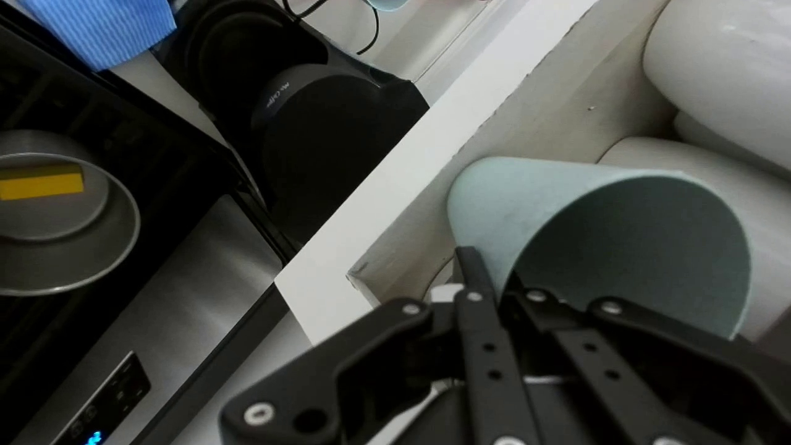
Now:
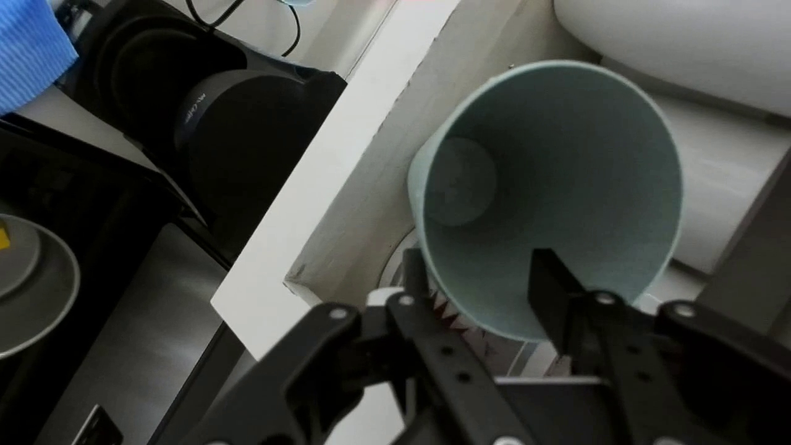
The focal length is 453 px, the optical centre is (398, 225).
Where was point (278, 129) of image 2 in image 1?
[349, 127]
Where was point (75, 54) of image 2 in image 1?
[174, 25]
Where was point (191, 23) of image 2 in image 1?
[281, 11]
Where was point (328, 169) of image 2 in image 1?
[404, 178]
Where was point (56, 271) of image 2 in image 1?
[118, 220]
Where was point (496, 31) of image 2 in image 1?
[584, 74]
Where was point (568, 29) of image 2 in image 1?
[652, 81]
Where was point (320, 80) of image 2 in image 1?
[396, 86]
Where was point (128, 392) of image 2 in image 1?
[161, 345]
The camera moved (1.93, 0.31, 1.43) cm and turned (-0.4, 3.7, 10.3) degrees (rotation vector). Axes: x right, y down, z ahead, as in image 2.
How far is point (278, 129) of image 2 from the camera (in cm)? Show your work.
In image 1: (349, 127)
Lens distortion: small
Without the rotation = (349, 127) rotated by (0.4, -3.7, -10.3) degrees = (302, 136)
Parallax in x = 302 − 278 = 24 px
Pixels from centre = 302 − 398 = -96 px
Depth = (focal length × move right − pixels from centre × move ahead) ÷ parallax = (453 × 1.93 − (-96) × 1.43) ÷ 24 = (874.29 − (-137.28)) ÷ 24 = 1011.57 ÷ 24 = 42.1 cm
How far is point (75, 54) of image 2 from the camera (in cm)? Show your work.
In image 1: (174, 25)
Lens distortion: small
Without the rotation = (174, 25) rotated by (0.4, -3.7, -10.3) degrees = (101, 61)
Parallax in x = 101 − 75 = 26 px
Pixels from centre = 101 − 398 = -297 px
Depth = (focal length × move right − pixels from centre × move ahead) ÷ parallax = (453 × 1.93 − (-297) × 1.43) ÷ 26 = (874.29 − (-424.71)) ÷ 26 = 1299 ÷ 26 = 50.0 cm
